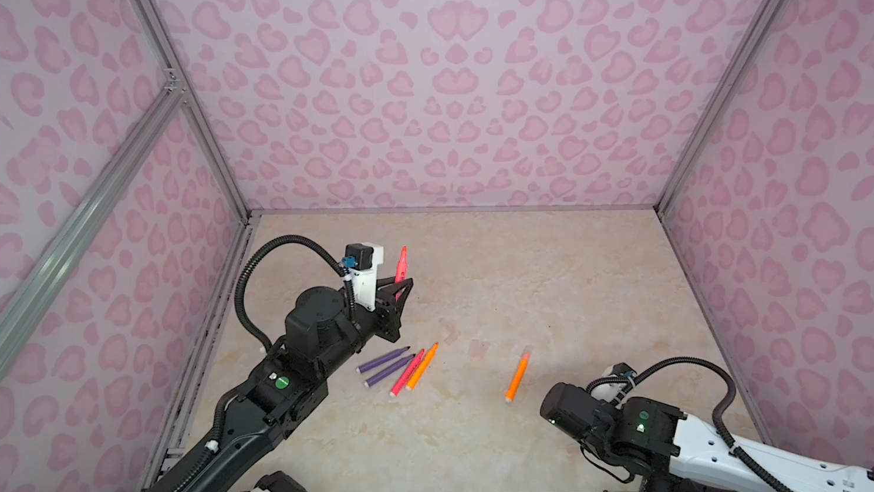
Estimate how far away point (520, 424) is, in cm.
86.2
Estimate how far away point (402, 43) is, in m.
0.92
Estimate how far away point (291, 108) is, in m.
1.03
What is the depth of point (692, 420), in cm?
53.4
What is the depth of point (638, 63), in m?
0.95
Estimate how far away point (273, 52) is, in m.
0.93
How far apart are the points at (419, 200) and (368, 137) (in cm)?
24.2
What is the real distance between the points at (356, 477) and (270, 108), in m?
0.81
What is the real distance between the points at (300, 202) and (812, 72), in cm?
116.5
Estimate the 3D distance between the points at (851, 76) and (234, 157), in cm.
126.3
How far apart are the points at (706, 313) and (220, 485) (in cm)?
108.1
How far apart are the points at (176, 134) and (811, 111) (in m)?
1.26
